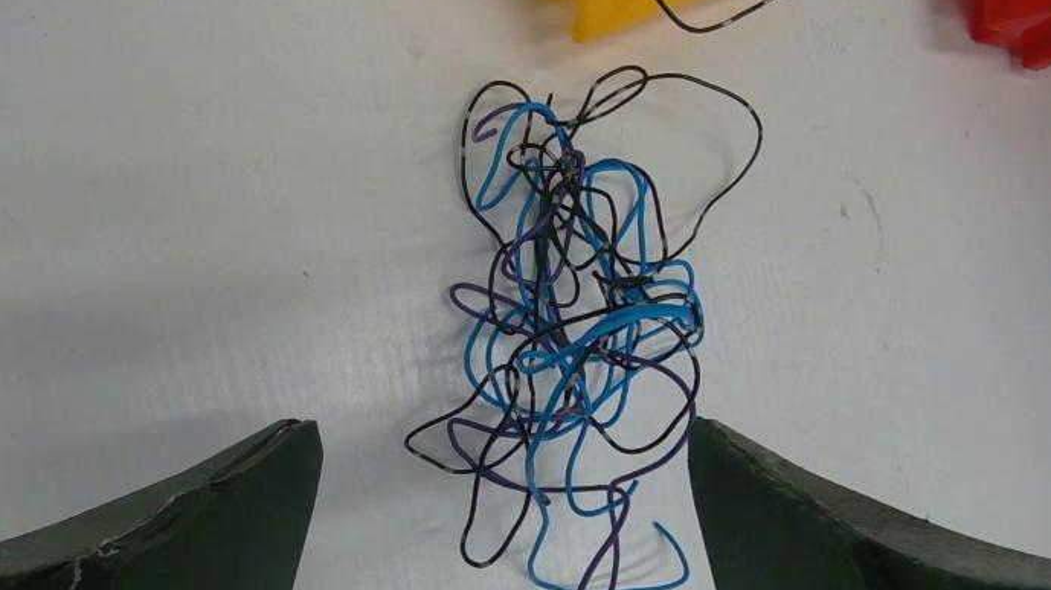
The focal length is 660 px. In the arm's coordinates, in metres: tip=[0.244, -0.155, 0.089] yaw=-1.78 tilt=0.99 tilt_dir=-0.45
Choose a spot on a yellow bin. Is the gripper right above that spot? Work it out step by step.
Yellow bin: pixel (604, 19)
Going straight down, the gripper lands at: (432, 425)
Gap right in the image ≈ 0.048 m
Gap up in the image ≈ 0.131 m
Image right, in the arm's axes = (cos(yaw), sin(yaw)) = (cos(-1.78), sin(-1.78)) = (-0.208, -0.978)
Image up, in the arm's axes = (-sin(yaw), cos(yaw)) = (0.978, -0.208)
Move = gap right × image right + gap up × image up = 0.048 × (-0.208, -0.978) + 0.131 × (0.978, -0.208) = (0.118, -0.074) m
Target = tip + move = (0.244, -0.155) + (0.118, -0.074) = (0.362, -0.229) m
Distance to move = √(0.118² + (-0.074)²) = 0.139 m
Lined up (within 0.02 m)? 0.139 ≥ 0.02, so no
